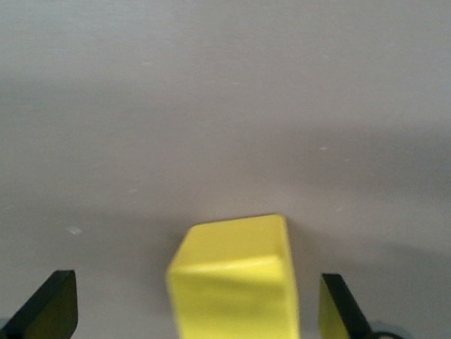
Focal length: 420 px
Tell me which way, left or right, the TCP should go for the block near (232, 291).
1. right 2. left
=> 1
